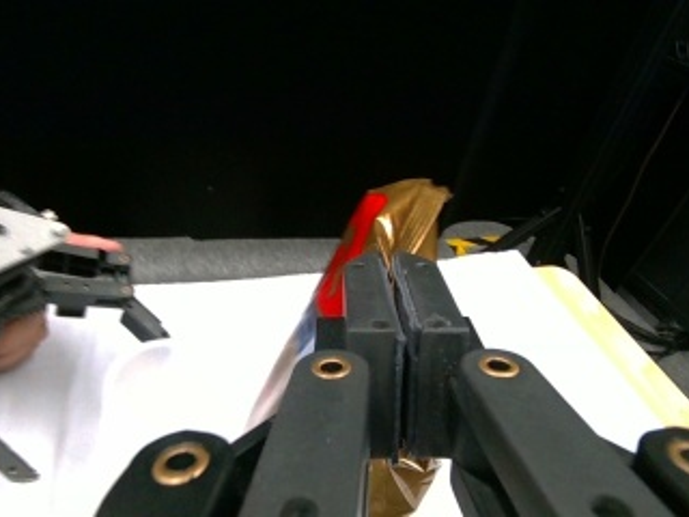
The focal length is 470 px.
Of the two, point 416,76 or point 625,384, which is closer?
point 625,384

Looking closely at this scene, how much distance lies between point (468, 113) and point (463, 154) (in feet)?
0.389

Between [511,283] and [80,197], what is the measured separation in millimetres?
1029

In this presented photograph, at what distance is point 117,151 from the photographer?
1052mm

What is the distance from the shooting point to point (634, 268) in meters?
1.343

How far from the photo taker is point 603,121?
118.4 cm

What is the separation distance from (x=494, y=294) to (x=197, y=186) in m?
0.893

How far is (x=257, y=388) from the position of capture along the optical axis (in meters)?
0.343

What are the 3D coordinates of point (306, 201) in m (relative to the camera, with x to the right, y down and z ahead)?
(-0.101, -0.154, 1.263)

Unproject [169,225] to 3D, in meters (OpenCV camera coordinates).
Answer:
(-0.453, -0.086, 1.211)

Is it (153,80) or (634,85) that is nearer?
(153,80)

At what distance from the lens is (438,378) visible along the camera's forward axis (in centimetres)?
7.8

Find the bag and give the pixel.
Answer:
(399, 222)

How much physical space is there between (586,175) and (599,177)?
1.43 inches

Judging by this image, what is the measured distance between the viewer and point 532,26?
1082mm

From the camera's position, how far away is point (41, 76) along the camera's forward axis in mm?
919

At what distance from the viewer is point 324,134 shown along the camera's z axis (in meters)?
1.144

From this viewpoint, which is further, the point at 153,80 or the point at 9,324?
the point at 153,80
